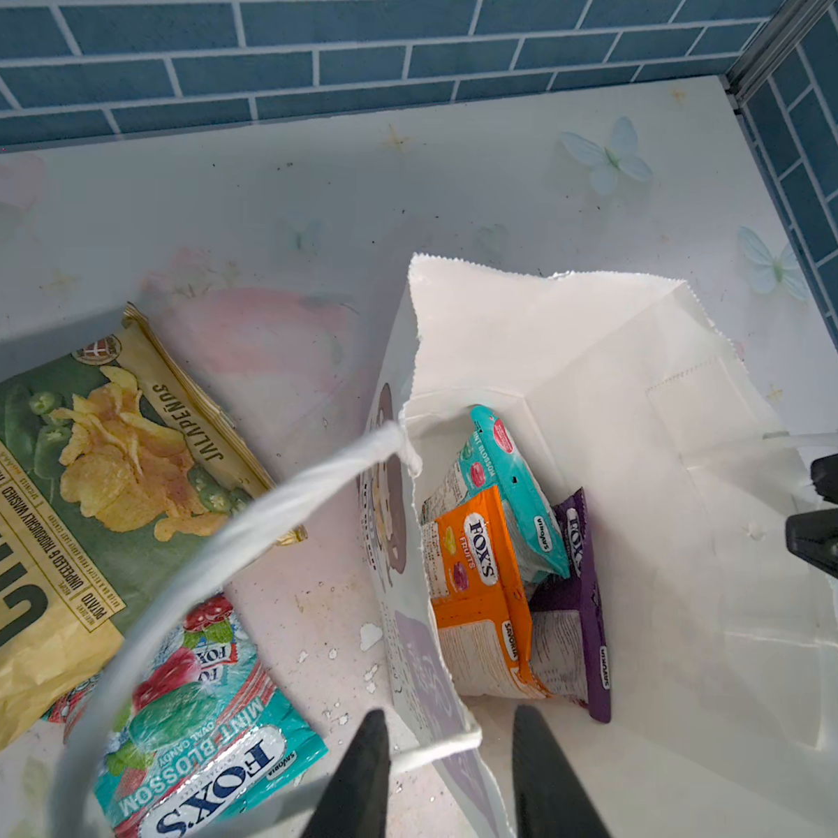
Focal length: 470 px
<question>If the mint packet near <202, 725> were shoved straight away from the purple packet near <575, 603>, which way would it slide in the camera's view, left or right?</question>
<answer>Left</answer>
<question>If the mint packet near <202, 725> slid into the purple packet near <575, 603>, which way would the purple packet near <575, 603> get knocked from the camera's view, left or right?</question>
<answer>Right</answer>
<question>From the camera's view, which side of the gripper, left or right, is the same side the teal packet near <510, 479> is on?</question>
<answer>Right</answer>
